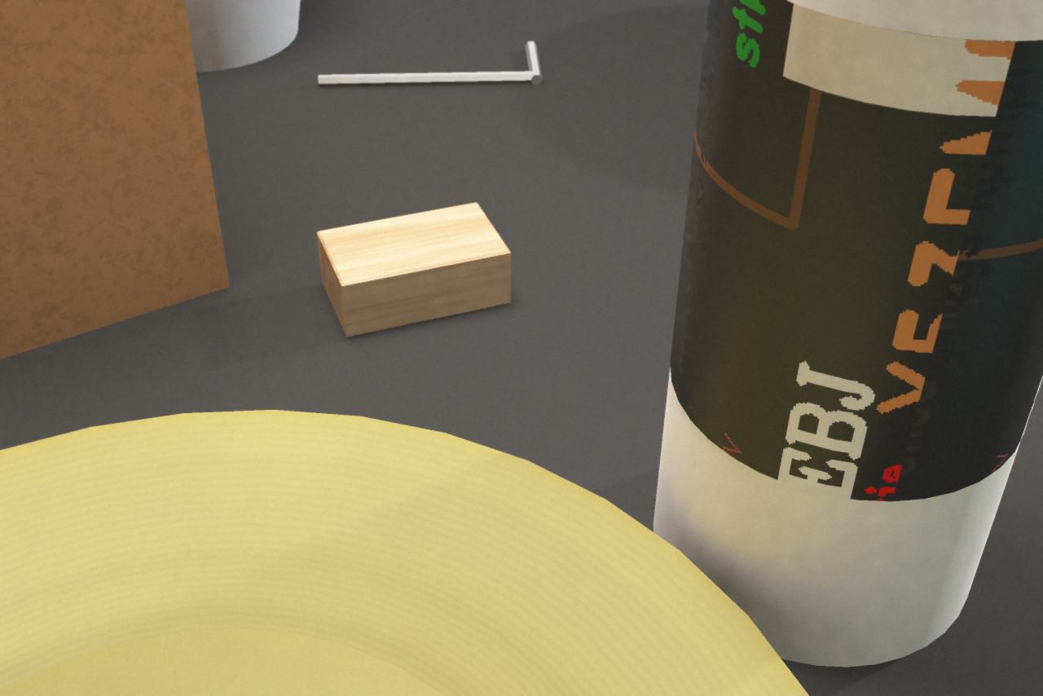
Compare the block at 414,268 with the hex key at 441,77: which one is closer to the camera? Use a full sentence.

Between the block at 414,268 and the hex key at 441,77, the one that comes first in depth is the block.

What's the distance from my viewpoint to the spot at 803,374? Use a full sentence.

From where the picture was taken, the spot at 803,374 is about 181 millimeters away.

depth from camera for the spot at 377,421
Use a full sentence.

The image puts the spot at 377,421 at a depth of 239 millimeters.

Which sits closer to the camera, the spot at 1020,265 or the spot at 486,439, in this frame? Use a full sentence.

Of the two, the spot at 1020,265 and the spot at 486,439, the one nearest the camera is the spot at 1020,265.

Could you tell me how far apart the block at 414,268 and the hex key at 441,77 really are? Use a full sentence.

The hex key at 441,77 lies at a distance from the block at 414,268 of about 129 millimeters.

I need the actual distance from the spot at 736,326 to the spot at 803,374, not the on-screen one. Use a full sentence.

From the spot at 736,326 to the spot at 803,374 it is 12 millimeters.

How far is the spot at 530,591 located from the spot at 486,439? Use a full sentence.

The spot at 530,591 and the spot at 486,439 sit about 55 millimeters from each other.

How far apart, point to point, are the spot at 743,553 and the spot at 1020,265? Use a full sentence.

The straight-line distance between the spot at 743,553 and the spot at 1020,265 is 68 millimeters.

